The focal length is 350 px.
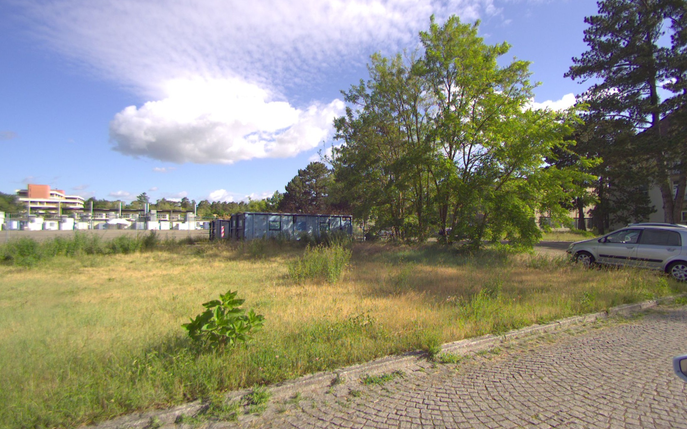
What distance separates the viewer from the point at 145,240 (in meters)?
14.5

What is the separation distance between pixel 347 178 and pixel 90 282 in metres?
11.5

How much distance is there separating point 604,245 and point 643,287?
4243 mm

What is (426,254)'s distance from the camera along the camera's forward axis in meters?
12.8

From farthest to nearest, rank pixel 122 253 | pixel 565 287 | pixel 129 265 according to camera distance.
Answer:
1. pixel 122 253
2. pixel 129 265
3. pixel 565 287

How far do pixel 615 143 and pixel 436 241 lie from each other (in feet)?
68.5

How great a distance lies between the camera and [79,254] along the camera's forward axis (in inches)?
495

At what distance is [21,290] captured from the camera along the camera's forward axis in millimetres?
7202

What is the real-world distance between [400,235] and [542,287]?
898 cm

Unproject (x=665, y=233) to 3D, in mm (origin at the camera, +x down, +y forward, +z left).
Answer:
(530, 10253, -9380)

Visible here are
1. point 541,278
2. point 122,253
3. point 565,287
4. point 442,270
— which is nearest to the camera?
point 565,287

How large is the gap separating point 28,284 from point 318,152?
15253mm

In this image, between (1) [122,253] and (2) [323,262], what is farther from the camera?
(1) [122,253]

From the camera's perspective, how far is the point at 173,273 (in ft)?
32.0

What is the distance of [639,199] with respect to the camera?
4867cm

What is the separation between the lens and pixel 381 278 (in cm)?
861

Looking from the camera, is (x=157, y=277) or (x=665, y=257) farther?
(x=665, y=257)

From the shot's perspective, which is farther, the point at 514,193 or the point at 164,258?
the point at 514,193

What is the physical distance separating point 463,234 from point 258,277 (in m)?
8.72

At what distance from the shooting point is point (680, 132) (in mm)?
22612

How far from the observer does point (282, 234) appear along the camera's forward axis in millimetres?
18006

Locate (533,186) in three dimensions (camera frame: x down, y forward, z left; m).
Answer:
(-1.01, 13.35, -7.19)

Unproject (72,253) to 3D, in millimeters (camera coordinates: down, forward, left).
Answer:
(1366, 12941, 9842)
